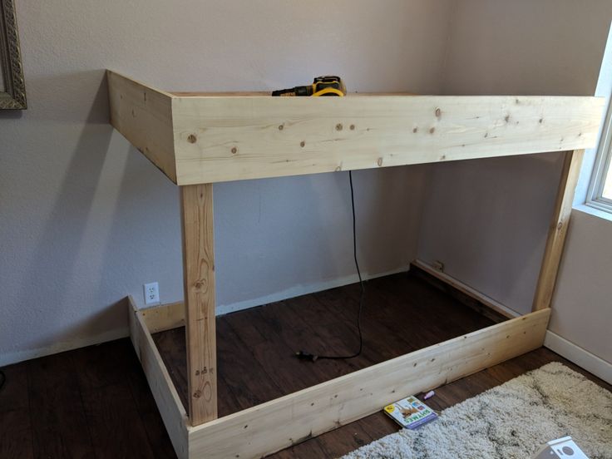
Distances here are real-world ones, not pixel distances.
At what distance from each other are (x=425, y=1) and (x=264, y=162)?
171 centimetres

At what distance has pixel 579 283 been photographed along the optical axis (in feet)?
6.93

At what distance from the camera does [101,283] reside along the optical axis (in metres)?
2.05

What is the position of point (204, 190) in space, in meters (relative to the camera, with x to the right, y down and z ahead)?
(-0.26, -0.10, 1.23)

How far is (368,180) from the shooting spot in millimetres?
2613

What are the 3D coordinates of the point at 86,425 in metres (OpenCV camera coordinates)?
(-0.75, 0.67, 1.66)

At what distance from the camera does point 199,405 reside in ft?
4.59

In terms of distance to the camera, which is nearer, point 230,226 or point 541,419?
point 541,419

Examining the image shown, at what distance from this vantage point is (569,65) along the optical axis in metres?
2.05

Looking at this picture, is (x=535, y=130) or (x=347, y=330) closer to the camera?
(x=535, y=130)

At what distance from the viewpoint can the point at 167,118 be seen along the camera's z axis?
1.13 m

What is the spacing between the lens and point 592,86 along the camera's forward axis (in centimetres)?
197

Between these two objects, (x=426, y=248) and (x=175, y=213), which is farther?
(x=426, y=248)

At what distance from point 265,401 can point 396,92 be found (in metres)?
1.63

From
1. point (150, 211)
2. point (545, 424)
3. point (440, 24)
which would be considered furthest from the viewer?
point (440, 24)

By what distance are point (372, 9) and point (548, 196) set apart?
1.20 metres

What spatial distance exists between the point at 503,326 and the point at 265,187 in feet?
4.01

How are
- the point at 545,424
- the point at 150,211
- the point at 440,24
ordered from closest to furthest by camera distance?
the point at 545,424
the point at 150,211
the point at 440,24

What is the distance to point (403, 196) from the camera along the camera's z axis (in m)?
2.78

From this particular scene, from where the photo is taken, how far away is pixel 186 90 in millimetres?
1982

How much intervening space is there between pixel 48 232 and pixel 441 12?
215 centimetres

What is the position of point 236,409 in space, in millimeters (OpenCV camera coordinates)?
(-252, 654, 1764)

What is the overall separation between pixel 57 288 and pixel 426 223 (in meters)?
1.97
